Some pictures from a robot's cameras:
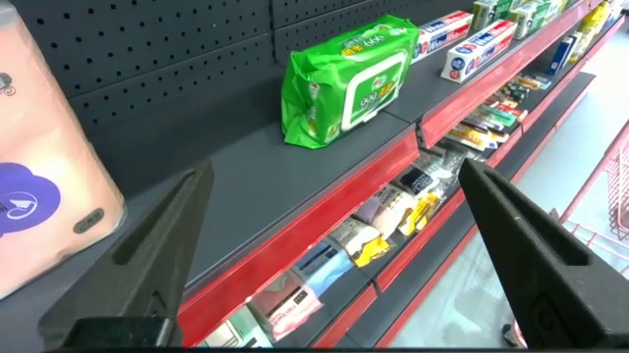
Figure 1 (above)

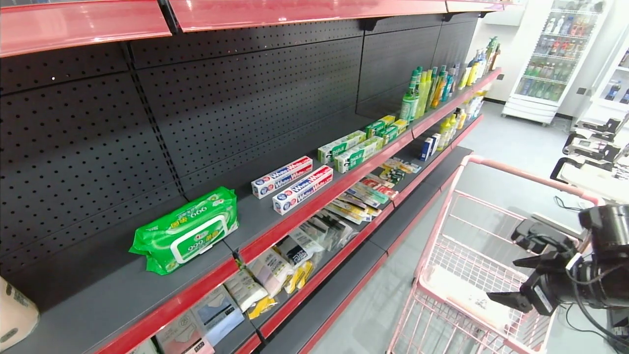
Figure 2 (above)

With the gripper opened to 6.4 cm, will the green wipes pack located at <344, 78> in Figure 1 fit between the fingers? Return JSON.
{"value": false}
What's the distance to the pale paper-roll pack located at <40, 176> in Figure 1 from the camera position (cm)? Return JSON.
{"value_cm": 24.4}
